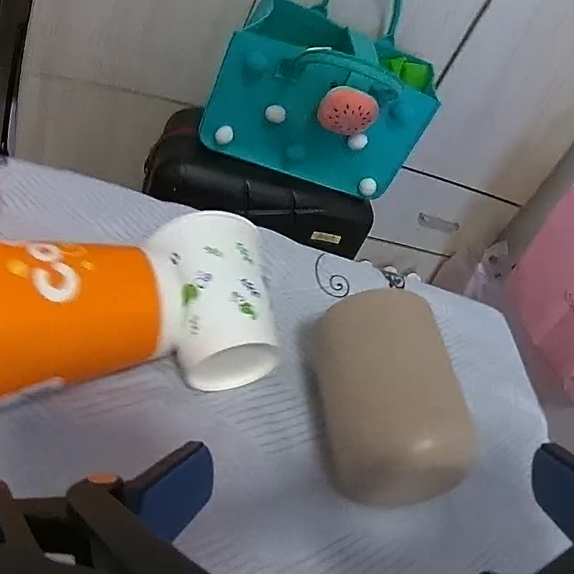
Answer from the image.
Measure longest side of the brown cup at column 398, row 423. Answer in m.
0.121m

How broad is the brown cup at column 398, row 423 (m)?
0.075m

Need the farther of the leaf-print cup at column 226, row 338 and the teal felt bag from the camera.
the teal felt bag

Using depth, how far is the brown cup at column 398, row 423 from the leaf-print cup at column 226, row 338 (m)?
0.095m

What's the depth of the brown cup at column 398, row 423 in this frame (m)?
0.260m

